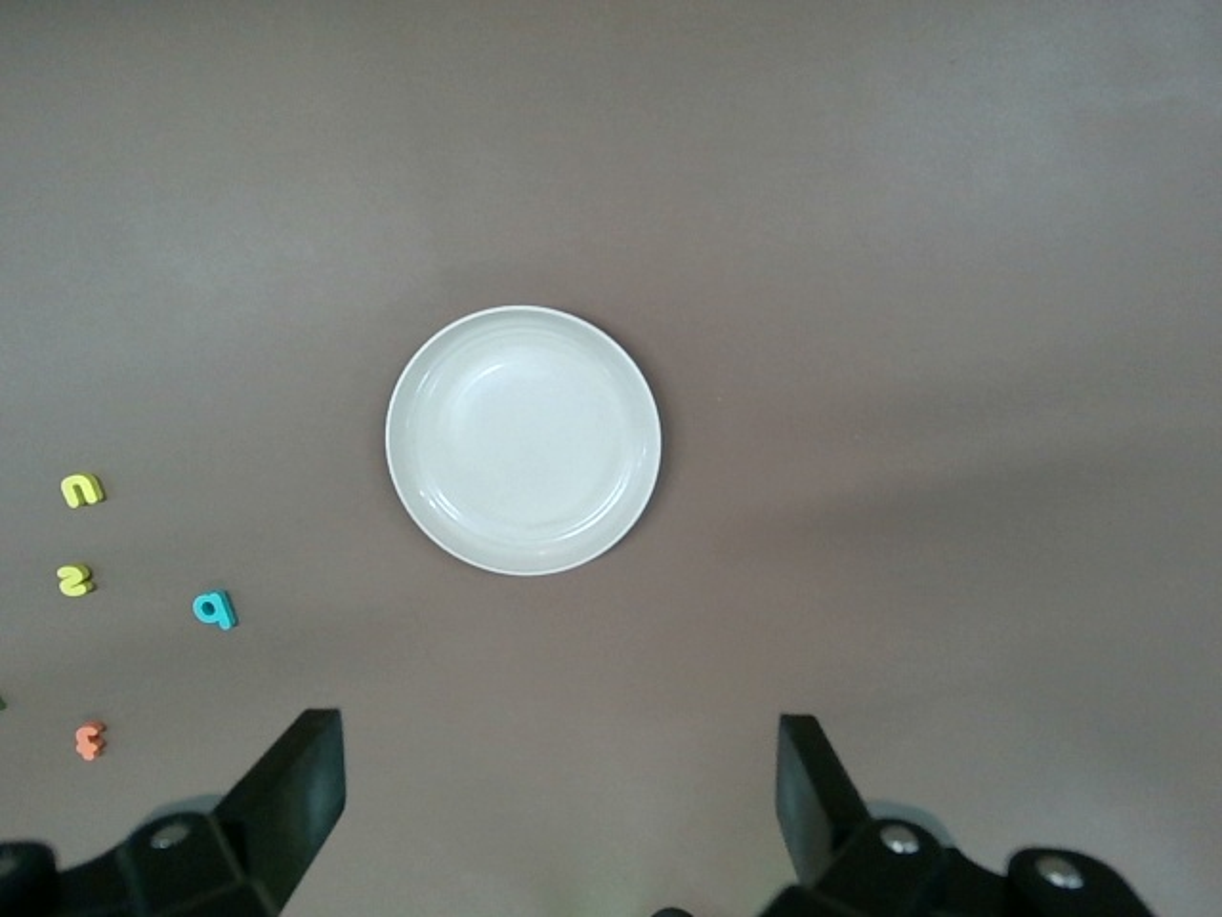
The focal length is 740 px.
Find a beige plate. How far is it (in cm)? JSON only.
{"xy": [526, 440], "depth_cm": 55.4}
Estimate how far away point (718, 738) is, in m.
0.614
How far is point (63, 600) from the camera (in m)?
0.586
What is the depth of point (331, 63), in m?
0.499
